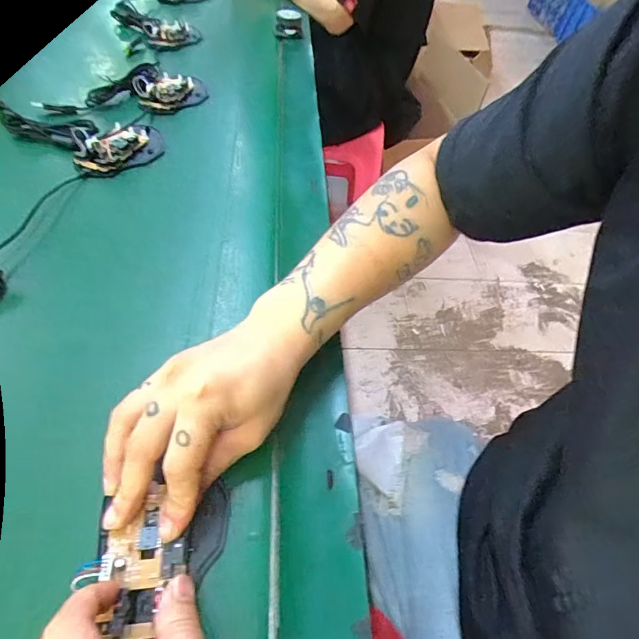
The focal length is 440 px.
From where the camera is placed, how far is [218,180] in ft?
1.62

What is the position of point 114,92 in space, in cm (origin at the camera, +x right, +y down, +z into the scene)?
(-28.3, -31.3, 60.1)

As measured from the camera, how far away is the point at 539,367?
131.9 centimetres

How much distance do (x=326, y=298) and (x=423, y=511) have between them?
0.834ft

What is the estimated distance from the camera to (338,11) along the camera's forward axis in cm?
85.2

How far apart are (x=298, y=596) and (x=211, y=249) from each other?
29.7 cm

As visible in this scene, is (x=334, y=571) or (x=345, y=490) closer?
(x=334, y=571)

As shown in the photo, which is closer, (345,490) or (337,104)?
(345,490)

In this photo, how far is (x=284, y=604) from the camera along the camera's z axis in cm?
24.5

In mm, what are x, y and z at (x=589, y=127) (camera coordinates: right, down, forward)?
(140, -100, 226)

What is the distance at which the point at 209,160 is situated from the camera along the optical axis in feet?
1.70

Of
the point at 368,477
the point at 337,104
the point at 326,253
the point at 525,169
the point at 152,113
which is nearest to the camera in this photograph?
the point at 525,169

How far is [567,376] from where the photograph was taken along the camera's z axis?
1290 millimetres

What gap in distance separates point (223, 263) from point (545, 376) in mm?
1197

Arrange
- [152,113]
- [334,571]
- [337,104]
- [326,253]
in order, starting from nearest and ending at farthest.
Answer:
[334,571], [326,253], [152,113], [337,104]

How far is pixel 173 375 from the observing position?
0.26 meters

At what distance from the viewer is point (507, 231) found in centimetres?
33.1

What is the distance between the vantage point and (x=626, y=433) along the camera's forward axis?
0.699 ft

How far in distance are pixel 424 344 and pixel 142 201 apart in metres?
1.04

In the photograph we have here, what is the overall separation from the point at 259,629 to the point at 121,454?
0.13m

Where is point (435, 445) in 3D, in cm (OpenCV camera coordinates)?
(12.5, 13.5, 46.8)

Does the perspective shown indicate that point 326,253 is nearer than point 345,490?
No

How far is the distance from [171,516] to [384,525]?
265 mm
